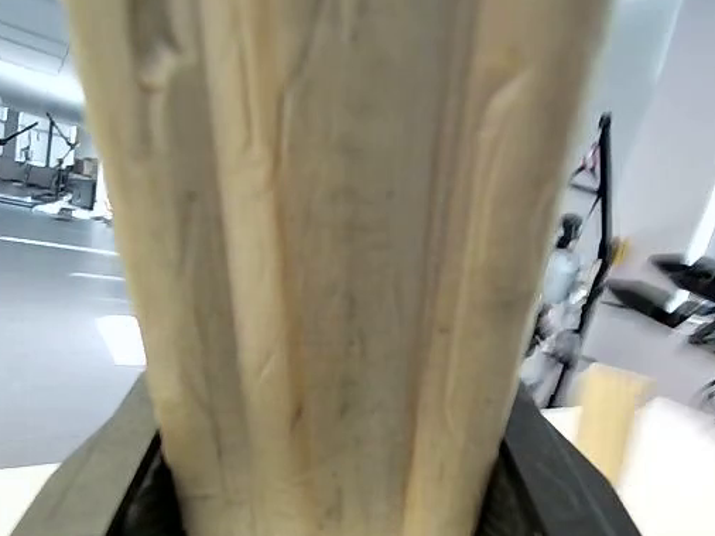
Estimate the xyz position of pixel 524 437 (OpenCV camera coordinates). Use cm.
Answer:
(2.5, 2.5, 6.3)

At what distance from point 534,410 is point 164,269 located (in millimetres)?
59

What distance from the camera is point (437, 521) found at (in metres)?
0.060

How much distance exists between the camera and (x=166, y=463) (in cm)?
5.8

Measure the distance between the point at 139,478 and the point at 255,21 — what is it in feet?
0.182

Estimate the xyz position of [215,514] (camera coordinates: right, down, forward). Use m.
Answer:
(-0.021, 0.036, 0.060)

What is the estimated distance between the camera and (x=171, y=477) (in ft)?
0.191

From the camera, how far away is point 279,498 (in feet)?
0.193

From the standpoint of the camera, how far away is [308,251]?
0.050 metres

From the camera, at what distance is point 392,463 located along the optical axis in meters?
0.058

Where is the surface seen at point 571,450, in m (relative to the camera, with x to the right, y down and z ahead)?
(0.031, 0.027, 0.062)

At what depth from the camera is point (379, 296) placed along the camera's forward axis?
52 mm

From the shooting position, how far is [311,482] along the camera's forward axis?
0.191 ft

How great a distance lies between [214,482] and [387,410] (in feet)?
0.090

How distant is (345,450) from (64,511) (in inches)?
1.41

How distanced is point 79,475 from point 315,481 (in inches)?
1.24

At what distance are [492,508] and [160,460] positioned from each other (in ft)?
0.157

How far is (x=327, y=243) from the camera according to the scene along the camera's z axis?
0.050 metres
